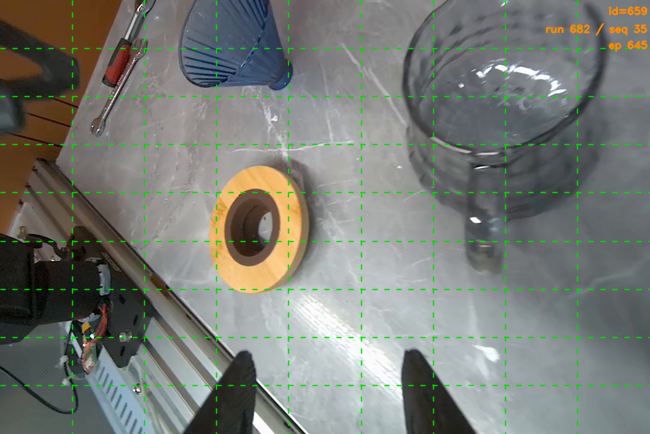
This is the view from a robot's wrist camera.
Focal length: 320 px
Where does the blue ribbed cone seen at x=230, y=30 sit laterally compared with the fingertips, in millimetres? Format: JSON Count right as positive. {"right_mm": -87}
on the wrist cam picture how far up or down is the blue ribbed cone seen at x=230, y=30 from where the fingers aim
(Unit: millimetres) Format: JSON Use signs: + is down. {"down_mm": -77}
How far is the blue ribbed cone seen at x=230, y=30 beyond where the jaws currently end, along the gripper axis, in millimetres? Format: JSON {"result_mm": 243}
